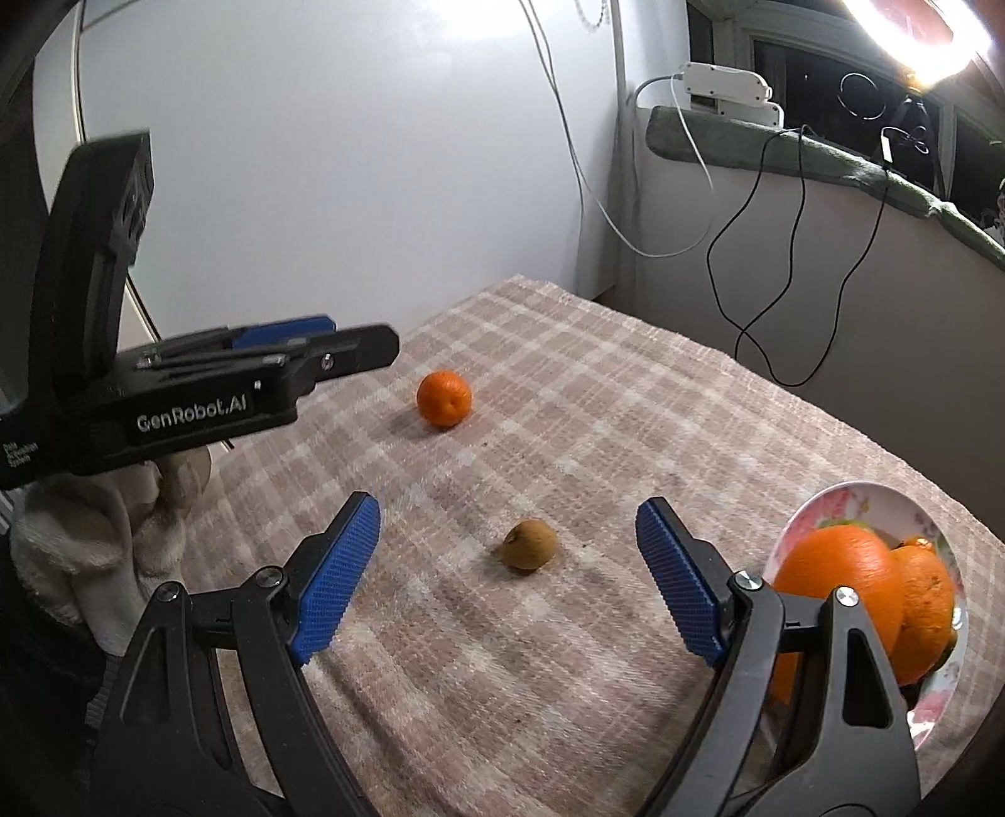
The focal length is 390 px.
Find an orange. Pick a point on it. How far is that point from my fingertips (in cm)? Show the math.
Where the fingertips would meet: at (508, 503), depth ≈ 12.9 cm
Orange: at (445, 393), depth ≈ 25.1 cm
Forward = object depth − fingertip depth = 25.1 − 12.9 = 12.2 cm
Right of the fingertips ≈ -4.0 cm
Down from the fingertips ≈ -3.9 cm
Distance = √(forward² + right² + down²) = √(12.2² + (-4.0)² + (-3.9)²) = 13.4 cm
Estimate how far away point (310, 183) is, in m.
0.244
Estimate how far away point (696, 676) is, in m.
0.130
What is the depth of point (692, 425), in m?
0.243
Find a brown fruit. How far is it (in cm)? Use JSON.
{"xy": [528, 545], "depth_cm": 18.0}
